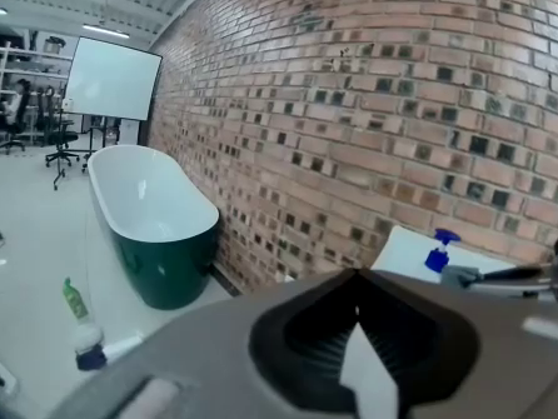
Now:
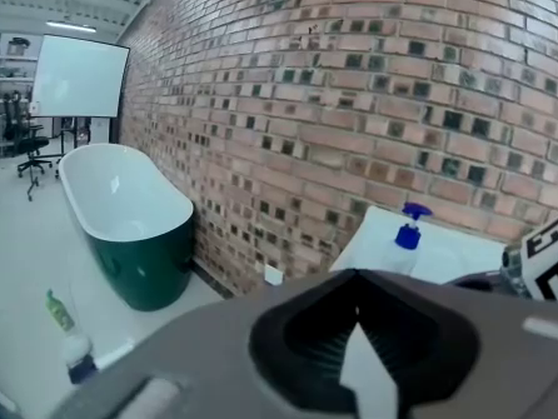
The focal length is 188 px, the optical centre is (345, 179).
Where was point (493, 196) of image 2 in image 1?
[516, 221]
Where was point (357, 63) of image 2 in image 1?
[387, 87]
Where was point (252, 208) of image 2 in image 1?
[277, 219]
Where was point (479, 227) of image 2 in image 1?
[501, 250]
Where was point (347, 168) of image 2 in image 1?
[374, 188]
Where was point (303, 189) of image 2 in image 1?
[330, 205]
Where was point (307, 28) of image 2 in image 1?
[339, 50]
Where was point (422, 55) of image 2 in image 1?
[450, 81]
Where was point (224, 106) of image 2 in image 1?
[256, 121]
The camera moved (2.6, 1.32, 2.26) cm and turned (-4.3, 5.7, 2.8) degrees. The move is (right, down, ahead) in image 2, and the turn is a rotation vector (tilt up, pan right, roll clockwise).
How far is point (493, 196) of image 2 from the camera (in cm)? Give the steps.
Match in image 1: (516, 221)
Lens distortion: too large to triangulate
Estimated depth ≈ 42.6 cm
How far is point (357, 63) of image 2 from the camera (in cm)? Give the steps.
Match in image 1: (387, 87)
Lens distortion: too large to triangulate
Estimated depth ≈ 49.5 cm
